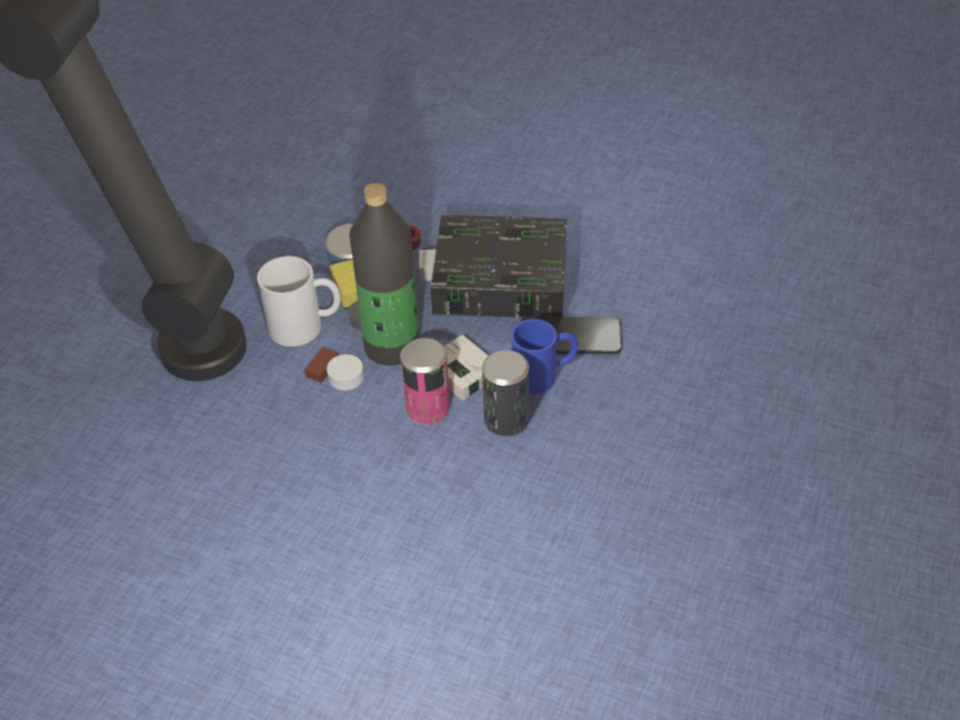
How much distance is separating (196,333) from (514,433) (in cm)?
49.0

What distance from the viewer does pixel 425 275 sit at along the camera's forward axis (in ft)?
6.935

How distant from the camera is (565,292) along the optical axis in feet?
6.875

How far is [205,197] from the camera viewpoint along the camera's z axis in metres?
2.282

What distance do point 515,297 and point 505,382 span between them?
0.846ft

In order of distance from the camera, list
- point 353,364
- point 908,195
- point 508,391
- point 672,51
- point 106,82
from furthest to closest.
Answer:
1. point 672,51
2. point 908,195
3. point 353,364
4. point 508,391
5. point 106,82

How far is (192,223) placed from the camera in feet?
7.333

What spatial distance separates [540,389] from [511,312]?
167 millimetres

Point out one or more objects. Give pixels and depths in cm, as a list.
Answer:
- cylinder [345, 372]: 195.8 cm

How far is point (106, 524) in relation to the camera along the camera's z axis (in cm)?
180.3

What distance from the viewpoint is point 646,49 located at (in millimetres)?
2558

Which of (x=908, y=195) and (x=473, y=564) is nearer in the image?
(x=473, y=564)

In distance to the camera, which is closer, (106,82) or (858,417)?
(106,82)

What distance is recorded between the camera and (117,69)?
2.558 metres

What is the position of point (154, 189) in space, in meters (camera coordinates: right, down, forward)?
(-0.447, -0.234, 1.783)

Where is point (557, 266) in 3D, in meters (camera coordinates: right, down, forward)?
(0.122, -0.148, 2.049)

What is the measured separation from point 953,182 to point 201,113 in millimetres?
1373

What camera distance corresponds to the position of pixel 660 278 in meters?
2.112
